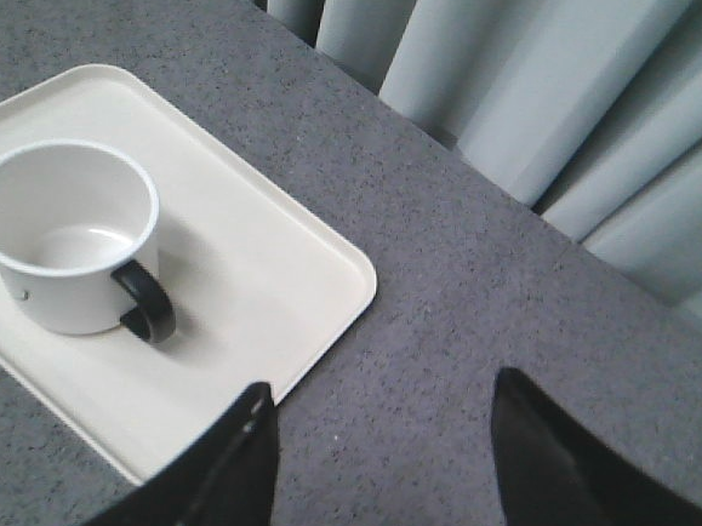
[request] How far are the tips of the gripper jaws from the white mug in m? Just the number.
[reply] 0.340
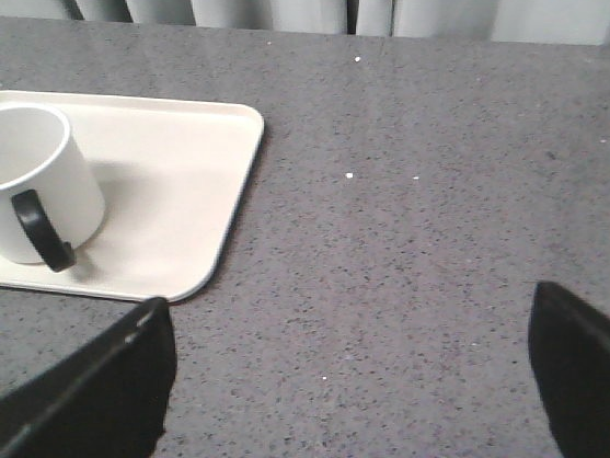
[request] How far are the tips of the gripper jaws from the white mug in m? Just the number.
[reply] 0.341
